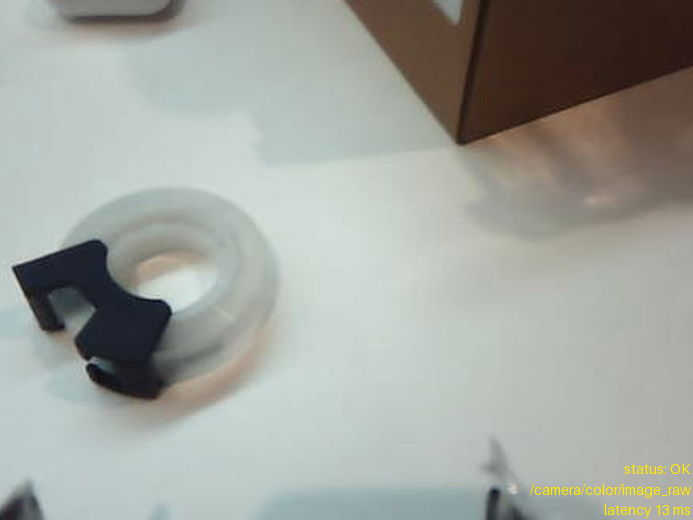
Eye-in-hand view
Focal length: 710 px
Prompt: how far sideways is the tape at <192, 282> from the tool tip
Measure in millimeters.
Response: Left by 26 mm

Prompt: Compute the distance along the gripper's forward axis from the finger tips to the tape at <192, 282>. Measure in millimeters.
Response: About 86 mm

